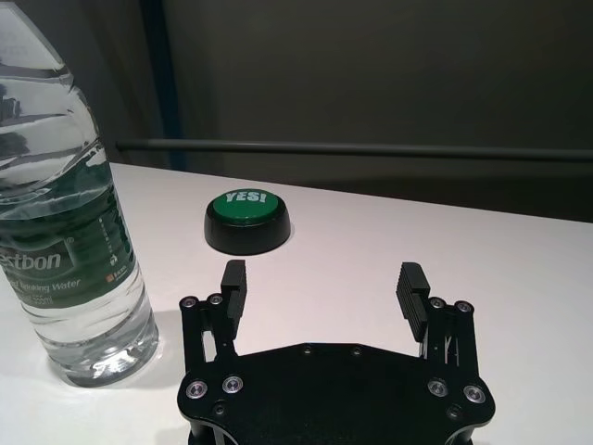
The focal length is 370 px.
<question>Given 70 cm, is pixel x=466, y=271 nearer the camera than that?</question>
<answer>Yep.</answer>
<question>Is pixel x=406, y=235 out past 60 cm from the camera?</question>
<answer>Nope.</answer>
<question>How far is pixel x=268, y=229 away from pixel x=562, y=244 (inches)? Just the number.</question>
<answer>11.6</answer>
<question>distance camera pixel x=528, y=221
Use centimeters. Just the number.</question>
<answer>40.2</answer>
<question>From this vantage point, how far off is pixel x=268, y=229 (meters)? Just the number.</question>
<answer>0.343</answer>
